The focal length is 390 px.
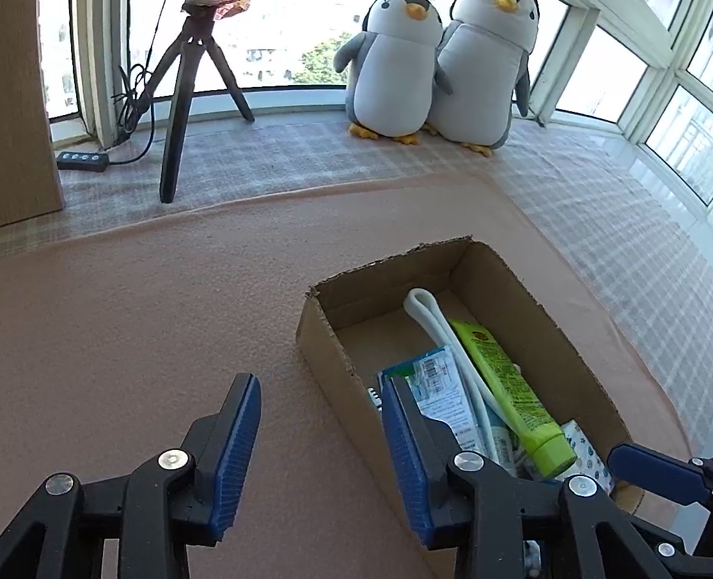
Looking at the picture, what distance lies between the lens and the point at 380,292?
0.993 feet

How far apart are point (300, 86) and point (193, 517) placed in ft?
1.93

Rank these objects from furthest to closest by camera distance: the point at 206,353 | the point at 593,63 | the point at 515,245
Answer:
1. the point at 593,63
2. the point at 515,245
3. the point at 206,353

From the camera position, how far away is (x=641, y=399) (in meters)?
0.35

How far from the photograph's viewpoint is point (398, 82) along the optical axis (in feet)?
1.52

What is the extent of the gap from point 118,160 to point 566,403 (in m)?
0.51

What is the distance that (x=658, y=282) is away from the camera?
53.3cm

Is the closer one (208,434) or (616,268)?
(208,434)

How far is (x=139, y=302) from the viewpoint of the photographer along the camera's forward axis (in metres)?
0.27

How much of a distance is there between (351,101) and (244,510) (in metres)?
0.50

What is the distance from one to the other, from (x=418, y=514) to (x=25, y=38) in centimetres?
40.0

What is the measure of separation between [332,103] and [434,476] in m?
0.56

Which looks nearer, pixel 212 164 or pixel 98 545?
pixel 98 545

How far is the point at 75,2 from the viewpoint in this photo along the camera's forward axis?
24.6cm

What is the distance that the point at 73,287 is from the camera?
0.26 metres

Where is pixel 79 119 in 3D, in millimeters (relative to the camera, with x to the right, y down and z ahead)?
(-344, -216, 372)

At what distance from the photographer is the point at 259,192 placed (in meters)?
0.39

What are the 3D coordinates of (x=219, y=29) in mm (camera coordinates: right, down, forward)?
(-169, -335, 402)

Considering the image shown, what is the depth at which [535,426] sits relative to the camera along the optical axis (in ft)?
0.75

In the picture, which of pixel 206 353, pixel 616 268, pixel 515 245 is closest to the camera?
pixel 206 353

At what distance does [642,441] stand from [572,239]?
0.992 feet

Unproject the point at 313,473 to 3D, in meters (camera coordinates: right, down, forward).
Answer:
(-0.026, 0.119, 0.234)

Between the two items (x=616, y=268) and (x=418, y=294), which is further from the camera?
(x=616, y=268)
